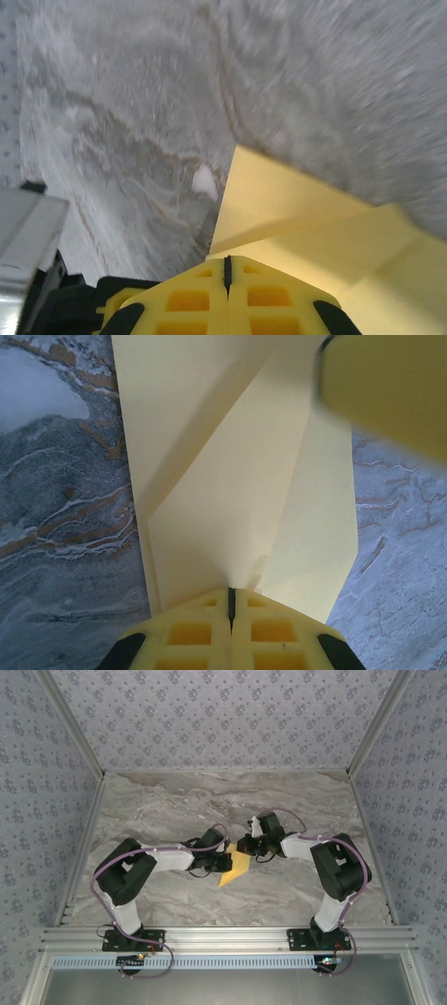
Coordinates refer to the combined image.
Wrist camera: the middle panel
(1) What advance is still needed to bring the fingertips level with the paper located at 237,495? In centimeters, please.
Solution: 1.6 cm
